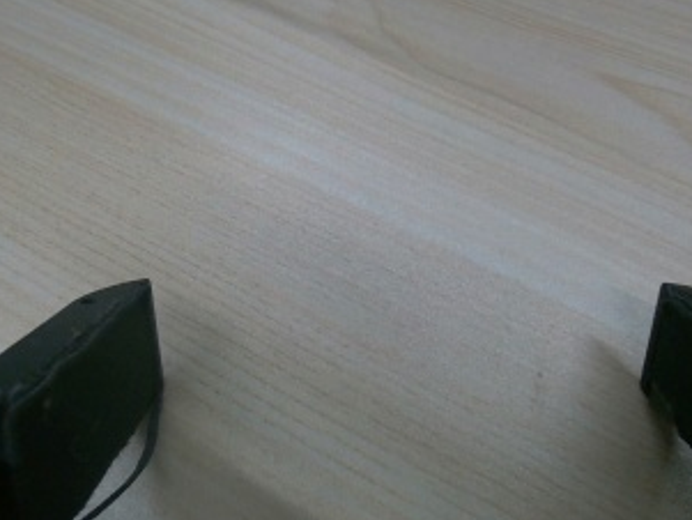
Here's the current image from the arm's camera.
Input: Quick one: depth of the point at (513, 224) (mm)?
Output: Maybe 113mm.
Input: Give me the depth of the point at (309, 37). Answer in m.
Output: That's 0.142m.
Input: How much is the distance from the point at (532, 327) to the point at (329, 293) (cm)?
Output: It's about 4.3cm.
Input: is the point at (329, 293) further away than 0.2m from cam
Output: No
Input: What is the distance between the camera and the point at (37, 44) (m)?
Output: The camera is 0.143m from the point at (37, 44).
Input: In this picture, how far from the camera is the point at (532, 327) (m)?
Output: It's roughly 0.102m from the lens.
